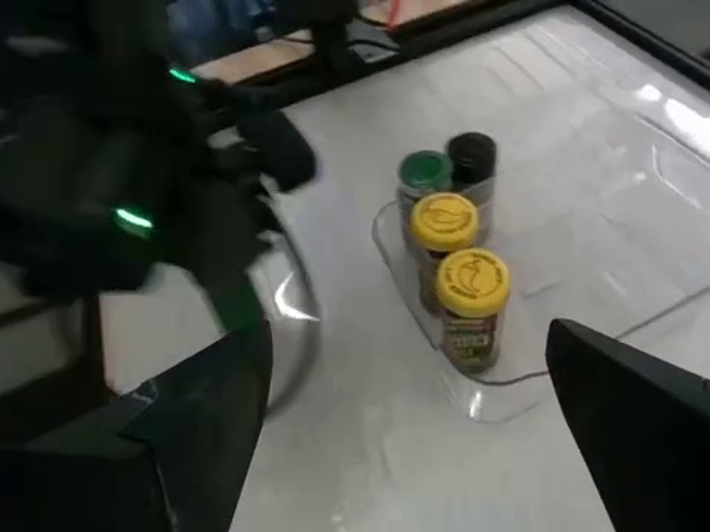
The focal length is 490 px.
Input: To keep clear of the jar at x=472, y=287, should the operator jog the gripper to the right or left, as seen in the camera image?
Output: left
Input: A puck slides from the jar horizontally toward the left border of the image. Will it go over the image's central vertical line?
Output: yes
